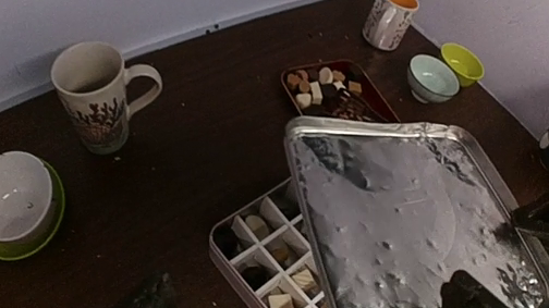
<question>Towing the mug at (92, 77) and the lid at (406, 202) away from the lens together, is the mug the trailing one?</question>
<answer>no</answer>
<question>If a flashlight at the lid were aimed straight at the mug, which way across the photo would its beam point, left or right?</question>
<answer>left</answer>
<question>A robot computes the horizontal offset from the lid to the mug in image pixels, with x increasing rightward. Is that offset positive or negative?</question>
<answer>negative</answer>
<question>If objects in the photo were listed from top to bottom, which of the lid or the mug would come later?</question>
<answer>the lid</answer>
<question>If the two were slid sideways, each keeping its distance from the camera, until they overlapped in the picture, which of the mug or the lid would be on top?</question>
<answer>the lid</answer>
